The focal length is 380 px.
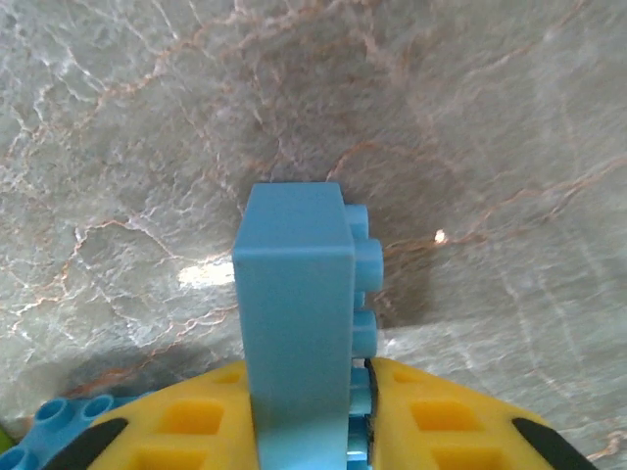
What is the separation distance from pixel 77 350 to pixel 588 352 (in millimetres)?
148

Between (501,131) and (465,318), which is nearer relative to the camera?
(501,131)

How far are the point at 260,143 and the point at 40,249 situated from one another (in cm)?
6.7

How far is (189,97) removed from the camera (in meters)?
0.080

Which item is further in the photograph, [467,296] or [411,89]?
[467,296]

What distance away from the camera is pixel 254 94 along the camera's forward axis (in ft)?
0.260

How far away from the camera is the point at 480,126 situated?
7.9 centimetres

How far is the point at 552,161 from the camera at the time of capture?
8.1 cm

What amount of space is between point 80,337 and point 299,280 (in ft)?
0.292

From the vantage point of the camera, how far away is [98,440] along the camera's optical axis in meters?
0.057

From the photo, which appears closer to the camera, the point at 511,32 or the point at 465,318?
the point at 511,32

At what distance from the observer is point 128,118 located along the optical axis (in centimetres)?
8.3

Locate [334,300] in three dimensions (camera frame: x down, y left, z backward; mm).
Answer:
(11, -3, -63)

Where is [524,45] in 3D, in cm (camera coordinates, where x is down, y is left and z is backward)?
(-3.5, -3.9, -7.2)

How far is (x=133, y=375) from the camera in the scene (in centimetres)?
11.9

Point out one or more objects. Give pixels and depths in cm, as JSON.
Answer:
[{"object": "grey marbled table", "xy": [147, 117], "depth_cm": 8.3}, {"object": "light blue brick", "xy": [294, 294], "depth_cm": 6.3}]

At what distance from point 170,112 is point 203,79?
0.034ft

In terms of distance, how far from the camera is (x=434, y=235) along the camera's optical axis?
91 mm
